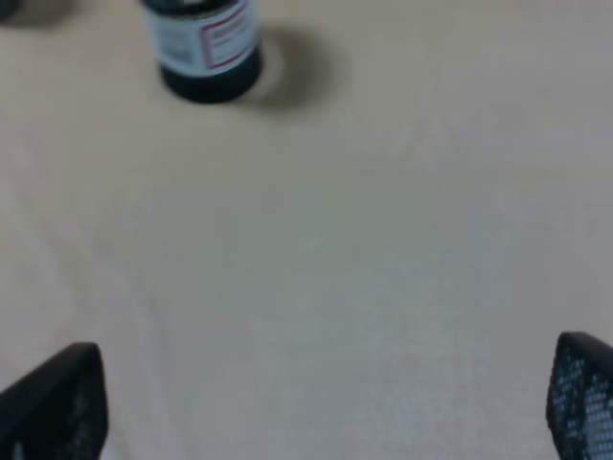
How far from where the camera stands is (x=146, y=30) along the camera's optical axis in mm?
492

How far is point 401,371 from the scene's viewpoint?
0.362 metres

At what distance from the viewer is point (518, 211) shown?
16.29 inches

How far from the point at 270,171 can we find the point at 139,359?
6.30 inches

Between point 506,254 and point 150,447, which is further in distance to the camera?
point 506,254

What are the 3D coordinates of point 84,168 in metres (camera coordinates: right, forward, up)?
(-0.164, 0.431, 0.046)

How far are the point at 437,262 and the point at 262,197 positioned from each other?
131 mm

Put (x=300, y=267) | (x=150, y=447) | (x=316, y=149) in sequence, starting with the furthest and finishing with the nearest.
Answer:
(x=316, y=149) → (x=300, y=267) → (x=150, y=447)

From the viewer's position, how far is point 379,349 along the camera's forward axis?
369 millimetres

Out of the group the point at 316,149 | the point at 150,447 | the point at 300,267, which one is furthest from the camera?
the point at 316,149

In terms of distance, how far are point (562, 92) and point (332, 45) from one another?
0.186 meters

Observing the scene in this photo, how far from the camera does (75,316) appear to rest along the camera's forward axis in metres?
0.380

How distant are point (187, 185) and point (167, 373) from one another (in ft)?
0.446

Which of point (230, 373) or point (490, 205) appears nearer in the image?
point (230, 373)

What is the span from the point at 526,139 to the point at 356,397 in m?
0.233

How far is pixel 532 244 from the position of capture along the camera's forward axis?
40.2cm

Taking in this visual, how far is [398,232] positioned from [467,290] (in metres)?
0.061

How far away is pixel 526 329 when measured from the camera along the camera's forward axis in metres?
0.374

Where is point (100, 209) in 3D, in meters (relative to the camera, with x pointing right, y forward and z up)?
(-0.148, 0.416, 0.015)

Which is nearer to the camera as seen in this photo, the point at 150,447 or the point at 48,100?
the point at 150,447

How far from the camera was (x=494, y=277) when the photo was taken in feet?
1.282

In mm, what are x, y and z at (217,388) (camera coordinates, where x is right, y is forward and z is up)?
(-55, 358, -96)

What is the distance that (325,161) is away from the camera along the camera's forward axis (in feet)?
1.423
